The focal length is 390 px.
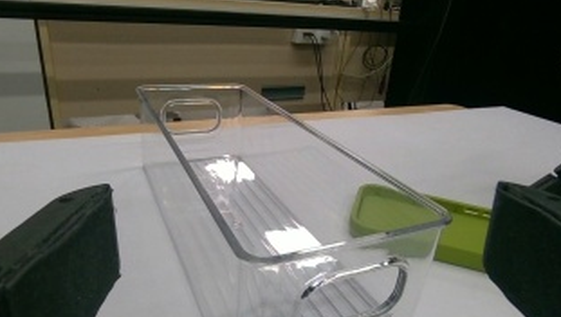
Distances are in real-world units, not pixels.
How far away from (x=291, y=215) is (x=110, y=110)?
4.347ft

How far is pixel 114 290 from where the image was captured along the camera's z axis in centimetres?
21.7

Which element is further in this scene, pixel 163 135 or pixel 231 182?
pixel 231 182

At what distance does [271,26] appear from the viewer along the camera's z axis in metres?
1.237

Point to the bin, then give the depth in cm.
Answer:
[273, 229], 28.3 cm

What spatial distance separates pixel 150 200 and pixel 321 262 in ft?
0.663

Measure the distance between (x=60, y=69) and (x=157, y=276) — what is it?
1318 millimetres

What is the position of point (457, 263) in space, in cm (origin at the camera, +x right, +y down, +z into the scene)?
(11.8, 7.1, 26.6)

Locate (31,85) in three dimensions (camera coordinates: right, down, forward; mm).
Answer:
(-815, -239, 1239)

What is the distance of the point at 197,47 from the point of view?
149.2 cm

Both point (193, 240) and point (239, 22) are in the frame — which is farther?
point (239, 22)

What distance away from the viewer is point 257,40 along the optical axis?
1.591 metres

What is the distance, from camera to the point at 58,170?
0.340 m

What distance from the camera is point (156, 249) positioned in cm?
25.4

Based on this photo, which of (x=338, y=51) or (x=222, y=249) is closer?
(x=222, y=249)

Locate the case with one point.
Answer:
(460, 229)

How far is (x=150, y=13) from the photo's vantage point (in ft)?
3.489

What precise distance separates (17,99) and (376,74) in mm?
1512

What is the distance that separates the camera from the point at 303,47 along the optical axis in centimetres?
170.2
